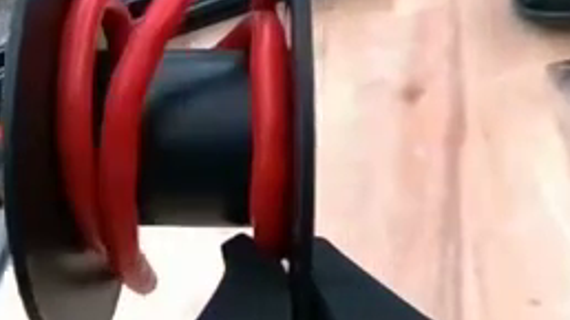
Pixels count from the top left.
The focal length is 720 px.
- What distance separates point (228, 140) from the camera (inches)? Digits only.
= 4.2
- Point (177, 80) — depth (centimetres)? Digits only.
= 11.2
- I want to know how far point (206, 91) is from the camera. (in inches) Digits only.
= 4.3
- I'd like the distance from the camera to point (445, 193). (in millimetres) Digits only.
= 368
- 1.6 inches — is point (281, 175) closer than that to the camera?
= No.
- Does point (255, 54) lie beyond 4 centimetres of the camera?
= Yes.
